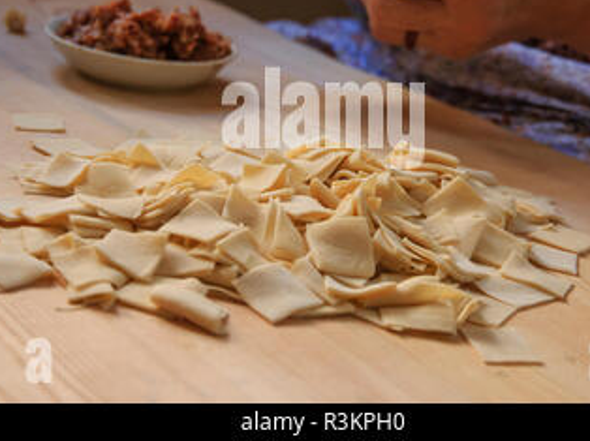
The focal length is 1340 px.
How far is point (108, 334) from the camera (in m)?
0.678
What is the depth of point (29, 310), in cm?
68.7
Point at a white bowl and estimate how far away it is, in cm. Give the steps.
Location: (132, 64)
Endpoints: (53, 45), (211, 77)
Size in the image = √((211 - 53)² + (77 - 45)²) = 161 px
Physical size ≈ 11.5 cm
Depth = focal length × physical size / size in the image = 1340 × 11.5 / 161 = 95.7 cm
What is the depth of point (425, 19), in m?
0.976
